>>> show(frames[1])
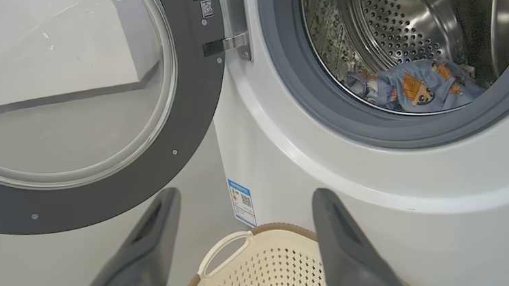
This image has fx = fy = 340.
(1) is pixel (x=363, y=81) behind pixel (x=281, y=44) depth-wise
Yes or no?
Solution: yes
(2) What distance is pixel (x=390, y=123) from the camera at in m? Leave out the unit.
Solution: 0.409
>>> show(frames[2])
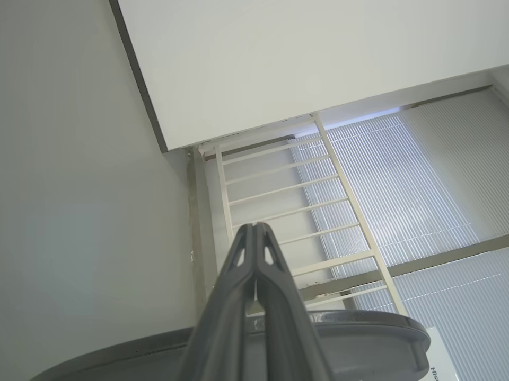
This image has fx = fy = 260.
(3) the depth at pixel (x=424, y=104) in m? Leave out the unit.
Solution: 1.748
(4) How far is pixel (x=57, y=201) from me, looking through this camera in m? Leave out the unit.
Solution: 0.688
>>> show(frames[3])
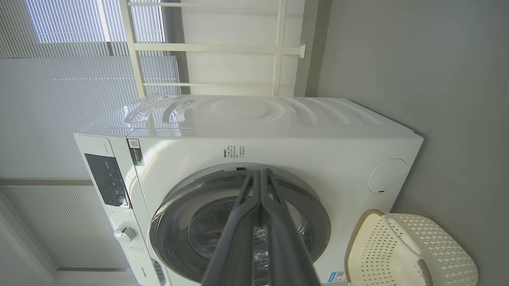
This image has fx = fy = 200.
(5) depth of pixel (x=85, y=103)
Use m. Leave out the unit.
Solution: 1.212
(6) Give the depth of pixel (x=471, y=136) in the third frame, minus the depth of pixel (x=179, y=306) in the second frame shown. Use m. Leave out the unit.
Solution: -0.836
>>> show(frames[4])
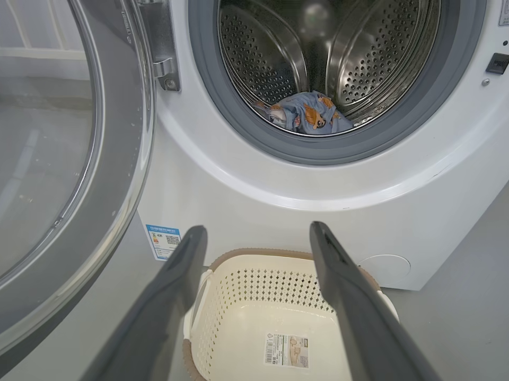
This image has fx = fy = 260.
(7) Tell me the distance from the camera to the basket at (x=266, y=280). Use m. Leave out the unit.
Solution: 0.491
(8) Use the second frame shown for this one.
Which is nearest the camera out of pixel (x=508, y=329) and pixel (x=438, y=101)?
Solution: pixel (x=508, y=329)
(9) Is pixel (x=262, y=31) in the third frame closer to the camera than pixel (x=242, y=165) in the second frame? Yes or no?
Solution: yes
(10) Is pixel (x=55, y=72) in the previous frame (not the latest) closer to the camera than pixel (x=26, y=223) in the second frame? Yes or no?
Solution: no
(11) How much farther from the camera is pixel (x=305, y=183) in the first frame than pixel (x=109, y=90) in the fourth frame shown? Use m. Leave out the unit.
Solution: 0.281
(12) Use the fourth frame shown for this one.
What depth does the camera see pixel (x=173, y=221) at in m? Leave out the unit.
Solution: 0.483
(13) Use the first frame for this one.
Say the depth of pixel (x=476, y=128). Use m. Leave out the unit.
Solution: 0.326
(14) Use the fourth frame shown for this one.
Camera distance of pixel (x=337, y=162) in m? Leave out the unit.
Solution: 0.377
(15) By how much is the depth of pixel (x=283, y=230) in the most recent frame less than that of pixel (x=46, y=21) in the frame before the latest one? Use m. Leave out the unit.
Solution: 0.562
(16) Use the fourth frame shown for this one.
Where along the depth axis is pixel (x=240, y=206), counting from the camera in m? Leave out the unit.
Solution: 0.432
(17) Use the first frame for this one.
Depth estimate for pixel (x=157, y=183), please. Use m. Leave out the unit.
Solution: 0.473
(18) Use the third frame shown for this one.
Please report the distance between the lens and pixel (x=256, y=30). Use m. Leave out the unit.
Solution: 1.045
